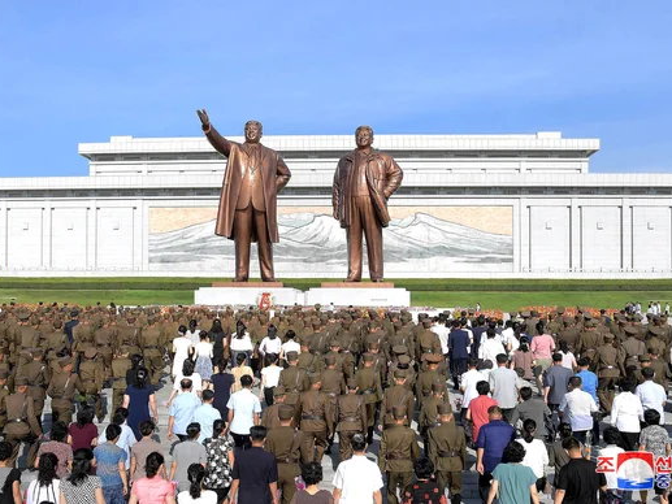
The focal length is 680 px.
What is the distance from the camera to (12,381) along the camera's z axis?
961cm

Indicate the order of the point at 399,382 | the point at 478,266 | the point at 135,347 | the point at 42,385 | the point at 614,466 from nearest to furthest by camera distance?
the point at 614,466
the point at 399,382
the point at 42,385
the point at 135,347
the point at 478,266

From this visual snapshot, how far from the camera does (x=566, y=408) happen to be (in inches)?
309

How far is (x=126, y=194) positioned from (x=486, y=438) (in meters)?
48.5

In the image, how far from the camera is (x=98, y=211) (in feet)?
171

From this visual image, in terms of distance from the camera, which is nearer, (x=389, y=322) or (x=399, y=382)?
(x=399, y=382)

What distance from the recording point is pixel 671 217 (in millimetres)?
51186

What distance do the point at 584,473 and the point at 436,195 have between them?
45.1 metres

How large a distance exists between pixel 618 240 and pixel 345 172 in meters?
35.4

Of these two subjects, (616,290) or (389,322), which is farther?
(616,290)

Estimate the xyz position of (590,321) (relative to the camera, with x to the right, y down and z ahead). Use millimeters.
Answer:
(4980, 1360, 13418)

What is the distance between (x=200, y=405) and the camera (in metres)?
7.24

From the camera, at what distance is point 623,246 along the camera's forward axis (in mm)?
50991

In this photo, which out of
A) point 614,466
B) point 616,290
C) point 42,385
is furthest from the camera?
point 616,290

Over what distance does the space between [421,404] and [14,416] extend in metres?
4.60

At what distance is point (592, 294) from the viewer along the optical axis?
40.7 m

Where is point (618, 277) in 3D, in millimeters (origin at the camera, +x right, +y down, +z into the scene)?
(19147, 1722, 46647)

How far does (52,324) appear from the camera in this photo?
1289 centimetres

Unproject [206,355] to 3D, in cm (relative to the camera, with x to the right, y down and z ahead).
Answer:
(-198, 157, 1025)

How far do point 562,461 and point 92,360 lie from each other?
6.50 metres

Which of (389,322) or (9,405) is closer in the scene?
(9,405)

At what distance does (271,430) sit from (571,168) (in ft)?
181

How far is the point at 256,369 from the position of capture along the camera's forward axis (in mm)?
13477
